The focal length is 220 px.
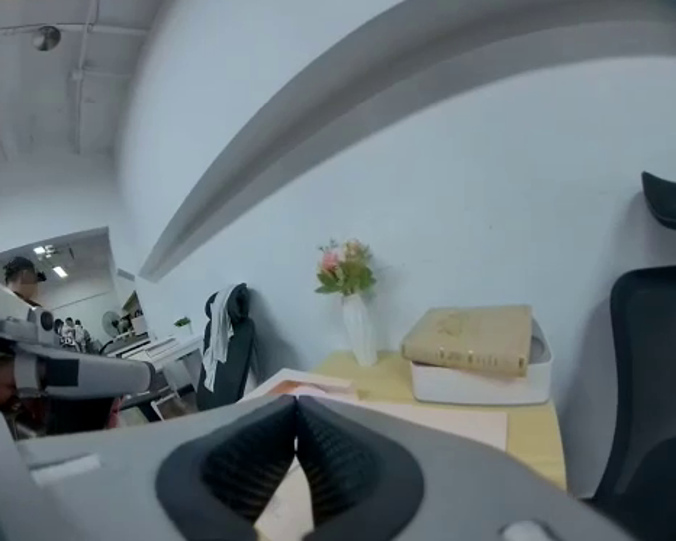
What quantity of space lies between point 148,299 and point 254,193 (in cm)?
236.7

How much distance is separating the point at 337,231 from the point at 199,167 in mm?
609

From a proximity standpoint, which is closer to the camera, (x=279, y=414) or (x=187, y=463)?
(x=187, y=463)

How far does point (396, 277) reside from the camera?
615 millimetres

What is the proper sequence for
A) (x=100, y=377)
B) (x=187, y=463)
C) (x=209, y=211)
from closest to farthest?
1. (x=187, y=463)
2. (x=100, y=377)
3. (x=209, y=211)

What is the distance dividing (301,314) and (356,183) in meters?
0.514

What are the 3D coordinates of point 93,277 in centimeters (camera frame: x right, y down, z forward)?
(-678.0, 6.1, 388.4)

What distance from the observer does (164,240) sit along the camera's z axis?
1246mm

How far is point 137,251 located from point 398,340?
250.6cm

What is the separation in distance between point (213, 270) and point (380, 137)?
1.088m

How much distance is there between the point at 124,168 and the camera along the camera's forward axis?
60.21 inches

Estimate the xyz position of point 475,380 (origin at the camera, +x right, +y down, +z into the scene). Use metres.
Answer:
(0.252, 0.190, 0.345)

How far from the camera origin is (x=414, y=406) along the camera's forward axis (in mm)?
396

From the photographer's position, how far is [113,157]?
1.830 m

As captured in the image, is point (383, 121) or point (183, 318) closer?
point (383, 121)

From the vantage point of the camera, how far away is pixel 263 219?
836 mm

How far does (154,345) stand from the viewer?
129.6cm

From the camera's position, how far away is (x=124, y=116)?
135.5 cm

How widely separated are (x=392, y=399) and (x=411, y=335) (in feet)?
0.506

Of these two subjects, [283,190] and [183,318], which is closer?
[283,190]

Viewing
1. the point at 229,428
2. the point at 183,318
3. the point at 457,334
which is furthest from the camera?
the point at 183,318

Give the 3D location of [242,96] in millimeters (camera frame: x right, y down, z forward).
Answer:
(-263, -538, 534)

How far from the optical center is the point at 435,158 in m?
0.496
